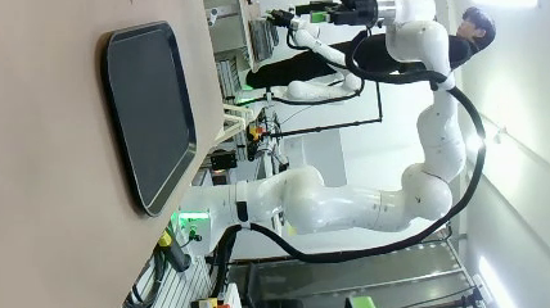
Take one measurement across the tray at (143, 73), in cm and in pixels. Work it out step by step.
True size: about 27.1 cm
Edges: (132, 28), (169, 195)
Size in pixels = sqrt((169 - 132)^2 + (195 - 28)^2) = 171 px
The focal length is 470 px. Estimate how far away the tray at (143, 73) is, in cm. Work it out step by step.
Distance = focal length * true size / size in pixels = 470 * 27.1 / 171 = 74.5 cm
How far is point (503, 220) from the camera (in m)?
2.943
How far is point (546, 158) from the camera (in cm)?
219.1
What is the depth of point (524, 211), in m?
2.491
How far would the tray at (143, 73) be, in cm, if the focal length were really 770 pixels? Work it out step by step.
Distance = focal length * true size / size in pixels = 770 * 27.1 / 171 = 122.0 cm
